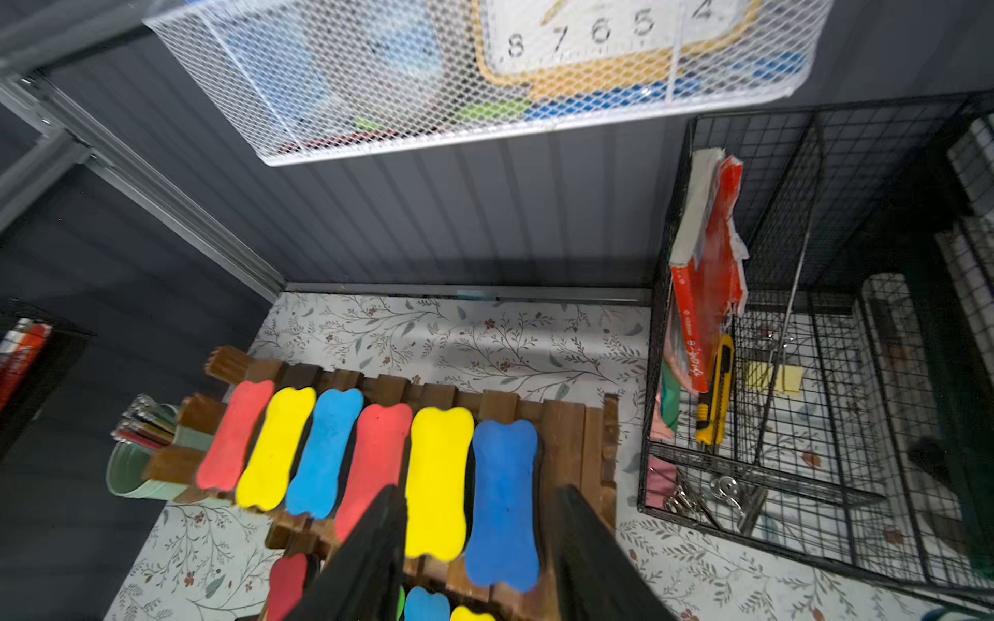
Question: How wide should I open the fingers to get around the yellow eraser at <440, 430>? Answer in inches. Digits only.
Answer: 1.3

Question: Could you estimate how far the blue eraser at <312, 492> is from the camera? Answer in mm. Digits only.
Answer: 207

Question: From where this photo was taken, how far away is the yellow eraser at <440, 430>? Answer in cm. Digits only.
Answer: 20.3

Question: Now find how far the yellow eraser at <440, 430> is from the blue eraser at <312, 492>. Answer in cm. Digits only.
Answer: 8.5

